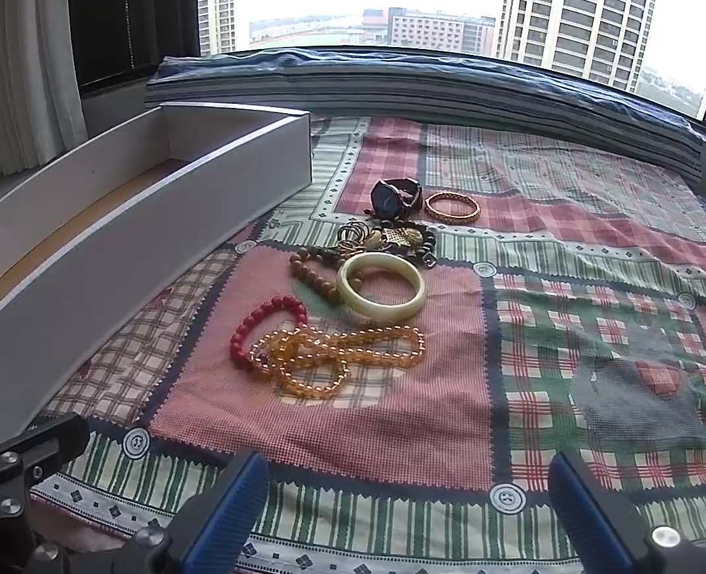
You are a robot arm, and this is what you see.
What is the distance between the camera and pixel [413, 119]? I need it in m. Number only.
0.707

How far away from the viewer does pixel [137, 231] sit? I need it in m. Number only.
0.318

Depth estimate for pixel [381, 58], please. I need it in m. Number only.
0.704

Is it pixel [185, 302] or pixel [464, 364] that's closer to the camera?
pixel [464, 364]

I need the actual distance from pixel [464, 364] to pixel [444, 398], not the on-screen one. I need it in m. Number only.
0.040

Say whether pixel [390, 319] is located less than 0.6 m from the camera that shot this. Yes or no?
Yes

